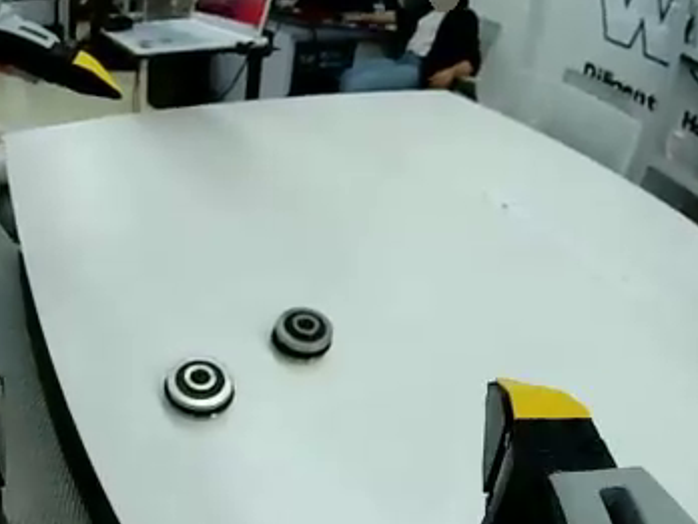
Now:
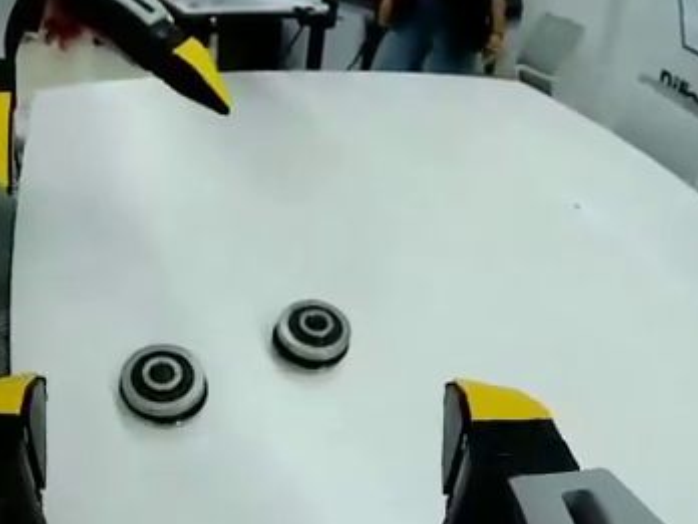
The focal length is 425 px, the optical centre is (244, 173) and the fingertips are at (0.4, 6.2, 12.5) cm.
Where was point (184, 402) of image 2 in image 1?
[218, 398]
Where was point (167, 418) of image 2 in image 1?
[205, 412]
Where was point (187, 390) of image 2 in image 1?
[220, 389]
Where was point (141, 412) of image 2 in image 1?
[185, 409]
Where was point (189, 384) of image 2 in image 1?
[221, 384]
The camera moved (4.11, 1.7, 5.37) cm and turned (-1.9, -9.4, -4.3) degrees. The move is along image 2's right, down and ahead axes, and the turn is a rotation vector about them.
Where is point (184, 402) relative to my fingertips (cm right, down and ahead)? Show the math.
Match in image 1: (218, 398)
Lens distortion: large, but it mostly cancels out here
With the camera's turn undone = (218, 398) rotated by (1.9, 9.4, 4.3) degrees = (272, 380)
Shift in x = 272 − 184 = 88 px
Pixels from centre = 272 − 244 = 28 px
Depth = (focal length × move right − pixels from centre × move ahead) / shift = (425 × 4.11 − 28 × 5.37) / 88 = (1746.75 − 150.36) / 88 = 1596.39 / 88 = 18.1 cm
Right of the camera ≈ -2.9 cm
Down from the camera ≈ 10.9 cm
Offset = (right, down, depth) − fingertips = (-2.9, 10.9, 18.1) − (0.4, 6.2, 12.5) = (-3.3, 4.7, 5.6) cm
Is that point where the fingertips would close? no
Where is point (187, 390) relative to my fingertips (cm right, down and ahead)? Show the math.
Match in image 1: (220, 389)
Lens distortion: large, but it mostly cancels out here
With the camera's turn undone = (220, 389) rotated by (1.9, 9.4, 4.3) degrees = (274, 372)
Shift in x = 274 − 187 = 87 px
Pixels from centre = 274 − 244 = 30 px
Depth = (focal length × move right − pixels from centre × move ahead) / shift = (425 × 4.11 − 30 × 5.37) / 87 = (1746.75 − 161.1) / 87 = 1585.65 / 87 = 18.2 cm
Right of the camera ≈ -2.7 cm
Down from the camera ≈ 10.2 cm
Offset = (right, down, depth) − fingertips = (-2.7, 10.2, 18.2) − (0.4, 6.2, 12.5) = (-3.1, 4.0, 5.7) cm
Is that point where the fingertips would close? no
